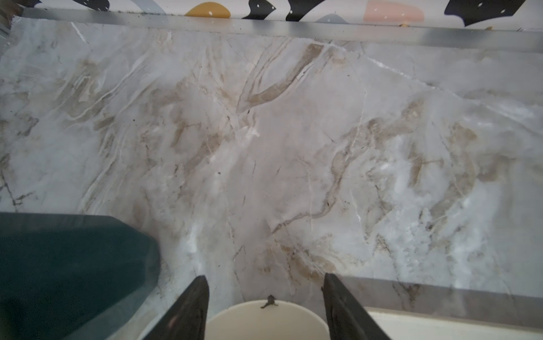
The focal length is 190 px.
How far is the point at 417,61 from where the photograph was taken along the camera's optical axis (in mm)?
161

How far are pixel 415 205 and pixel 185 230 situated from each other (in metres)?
0.181

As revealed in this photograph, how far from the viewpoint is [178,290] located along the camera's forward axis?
15.1 cm

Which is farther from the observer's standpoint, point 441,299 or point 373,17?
point 373,17

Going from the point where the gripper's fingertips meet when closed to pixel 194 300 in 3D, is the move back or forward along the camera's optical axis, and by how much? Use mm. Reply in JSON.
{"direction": "back", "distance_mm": 19}

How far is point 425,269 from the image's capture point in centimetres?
13.7

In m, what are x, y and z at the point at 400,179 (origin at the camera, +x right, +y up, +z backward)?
(0.103, -0.002, -0.147)

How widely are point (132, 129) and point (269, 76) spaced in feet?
0.435

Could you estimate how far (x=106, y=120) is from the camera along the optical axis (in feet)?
0.583

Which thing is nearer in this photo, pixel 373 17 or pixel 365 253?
pixel 365 253

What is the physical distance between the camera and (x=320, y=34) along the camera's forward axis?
6.90 inches

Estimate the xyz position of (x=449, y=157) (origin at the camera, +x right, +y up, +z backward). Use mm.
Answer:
(140, 14, -146)

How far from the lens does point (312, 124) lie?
0.525ft

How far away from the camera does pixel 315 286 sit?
14.2 cm

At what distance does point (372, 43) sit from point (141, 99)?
0.216 meters

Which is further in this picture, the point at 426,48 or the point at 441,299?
the point at 426,48

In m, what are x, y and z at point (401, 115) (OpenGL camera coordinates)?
(0.108, 0.047, -0.154)

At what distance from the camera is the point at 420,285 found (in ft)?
0.446

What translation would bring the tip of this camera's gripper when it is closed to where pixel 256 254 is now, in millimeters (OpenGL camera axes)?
(-9, -6, -54)

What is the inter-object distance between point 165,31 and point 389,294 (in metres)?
0.290

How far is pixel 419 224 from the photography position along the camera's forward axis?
142mm

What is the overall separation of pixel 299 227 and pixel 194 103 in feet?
0.448

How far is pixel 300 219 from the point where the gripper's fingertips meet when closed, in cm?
6.3

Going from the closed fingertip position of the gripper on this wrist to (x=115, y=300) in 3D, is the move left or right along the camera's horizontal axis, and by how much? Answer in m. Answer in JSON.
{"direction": "left", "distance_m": 0.093}

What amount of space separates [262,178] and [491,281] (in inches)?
6.94
